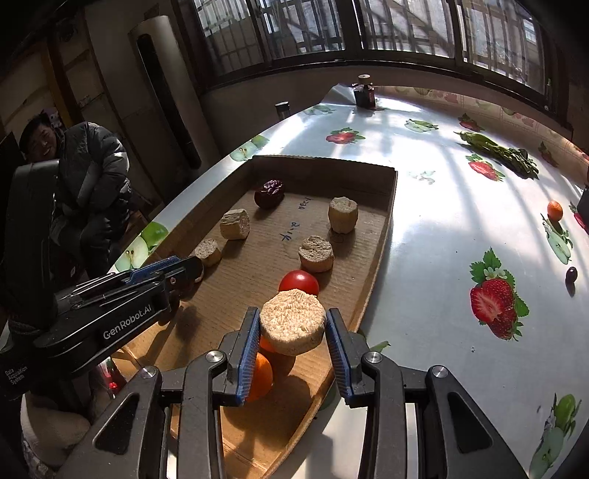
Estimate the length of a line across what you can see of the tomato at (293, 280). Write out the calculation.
Actual size ≈ 2.7 cm
Endpoints: (281, 279), (318, 284)
Size in the image = √((318 - 281)² + (284 - 279)²) = 37 px
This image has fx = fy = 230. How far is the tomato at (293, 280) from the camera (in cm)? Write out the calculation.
Depth = focal length · actual size / size in the image = 230 · 2.7 / 37 = 16.8 cm
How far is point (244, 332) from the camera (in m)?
0.093
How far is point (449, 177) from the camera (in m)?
0.243
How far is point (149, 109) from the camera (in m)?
1.242
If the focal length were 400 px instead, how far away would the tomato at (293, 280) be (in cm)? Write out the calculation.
Depth = focal length · actual size / size in the image = 400 · 2.7 / 37 = 29.2 cm
